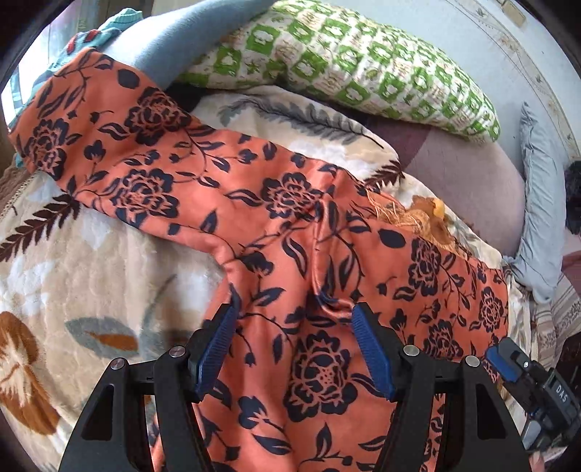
What depth does the camera see the green-and-white checked pillow at pixel (363, 62) at? Reply in plain English.
Answer:
About 23.1 centimetres from the camera.
What depth does the camera see the surface at (289, 273) at? Reply in plain English.
Answer:
About 17.2 centimetres from the camera.
What depth does the camera see the yellow-orange fringed cloth at pixel (392, 212) at? Reply in plain English.
Answer:
About 26.8 centimetres from the camera.
What depth does the camera see the surface at (291, 105) at? Reply in plain English.
Answer:
About 28.8 centimetres from the camera.
What depth does the camera see the mauve sheet at pixel (465, 171) at? Reply in plain English.
Answer:
About 37.9 centimetres from the camera.
